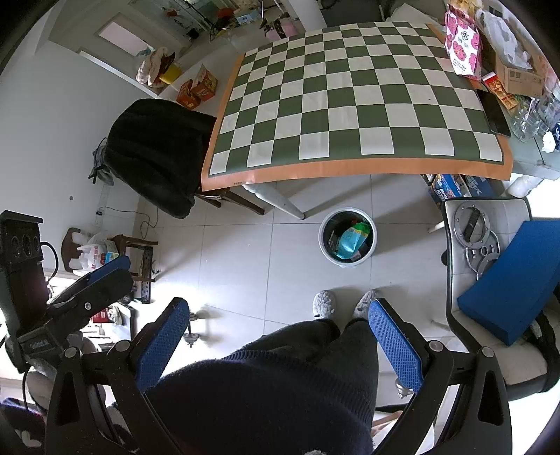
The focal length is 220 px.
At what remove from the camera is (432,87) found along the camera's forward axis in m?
0.354

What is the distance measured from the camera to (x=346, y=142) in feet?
1.424

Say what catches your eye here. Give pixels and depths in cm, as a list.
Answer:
- checkered cloth (350,95): 45.0 cm

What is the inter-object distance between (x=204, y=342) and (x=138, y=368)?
1.559 metres

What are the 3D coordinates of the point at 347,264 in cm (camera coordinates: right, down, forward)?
(26.4, 11.1, 81.5)

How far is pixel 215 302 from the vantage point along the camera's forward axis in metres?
1.378

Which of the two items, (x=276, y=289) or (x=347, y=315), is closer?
(x=347, y=315)

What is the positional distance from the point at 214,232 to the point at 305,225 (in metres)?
0.664

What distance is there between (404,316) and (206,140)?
1.405 meters

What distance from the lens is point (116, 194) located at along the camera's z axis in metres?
1.701

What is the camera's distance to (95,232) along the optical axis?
1.478m

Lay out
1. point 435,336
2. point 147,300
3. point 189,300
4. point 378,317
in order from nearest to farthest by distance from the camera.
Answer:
point 378,317 < point 435,336 < point 189,300 < point 147,300

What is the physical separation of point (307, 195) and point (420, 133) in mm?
877

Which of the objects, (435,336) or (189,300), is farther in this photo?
(189,300)

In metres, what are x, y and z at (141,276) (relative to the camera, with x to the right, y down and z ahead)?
(-1.363, 0.400, 1.792)

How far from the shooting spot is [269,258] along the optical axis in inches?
49.62

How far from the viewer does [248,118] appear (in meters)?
0.581

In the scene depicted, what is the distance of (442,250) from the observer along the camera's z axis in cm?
85.1
